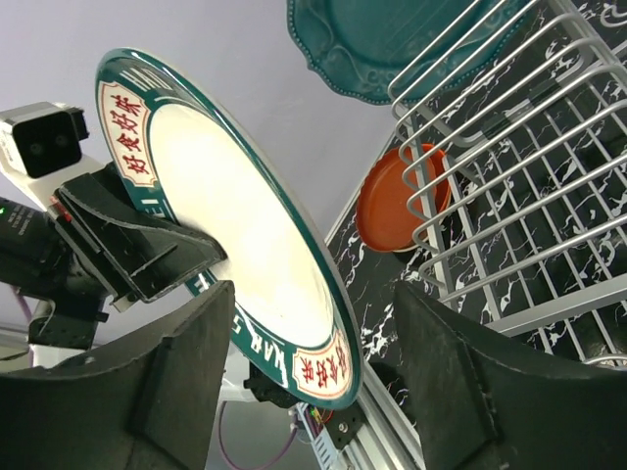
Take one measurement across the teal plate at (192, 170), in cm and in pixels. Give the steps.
Actual size ≈ 18.0 cm
Opposite edges: (105, 56), (354, 398)
Apparent size = √((354 − 105)² + (398 − 56)²) = 423 px
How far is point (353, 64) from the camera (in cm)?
36.1
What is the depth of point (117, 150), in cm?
22.6
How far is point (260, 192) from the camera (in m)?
0.172
